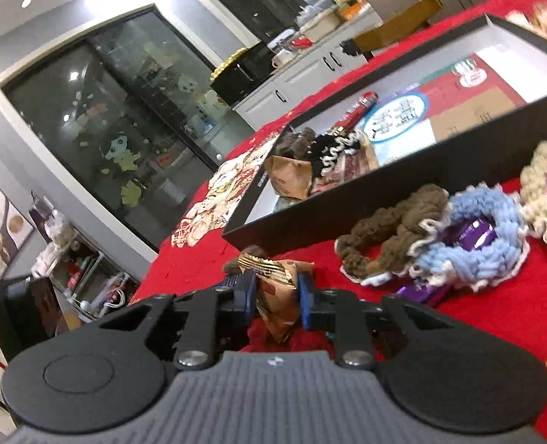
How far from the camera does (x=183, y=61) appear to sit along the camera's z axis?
2059 millimetres

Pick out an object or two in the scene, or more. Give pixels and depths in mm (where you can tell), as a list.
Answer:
- brown scrunchie (393, 226)
- brown triangular snack packet (279, 290): 127 mm

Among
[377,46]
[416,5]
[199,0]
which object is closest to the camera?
[416,5]

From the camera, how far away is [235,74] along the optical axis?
6.150 feet

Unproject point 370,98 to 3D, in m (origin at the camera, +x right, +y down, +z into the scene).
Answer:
(0.115, -0.145, 0.295)

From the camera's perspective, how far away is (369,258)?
16.1 cm

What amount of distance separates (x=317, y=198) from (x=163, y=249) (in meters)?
0.479

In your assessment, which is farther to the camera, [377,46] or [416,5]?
[377,46]

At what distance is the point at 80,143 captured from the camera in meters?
1.378

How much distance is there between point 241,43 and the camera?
204.4 cm

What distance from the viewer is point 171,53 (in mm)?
1991

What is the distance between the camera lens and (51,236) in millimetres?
1167

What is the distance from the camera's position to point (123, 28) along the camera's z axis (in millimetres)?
1660

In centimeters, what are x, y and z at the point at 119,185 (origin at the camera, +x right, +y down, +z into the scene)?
(-94.5, -21.6, 153.7)

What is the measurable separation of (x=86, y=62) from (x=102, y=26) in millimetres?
379

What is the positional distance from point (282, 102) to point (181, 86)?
83.6 cm

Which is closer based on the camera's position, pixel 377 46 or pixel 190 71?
pixel 377 46

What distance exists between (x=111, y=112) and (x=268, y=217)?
1879 mm
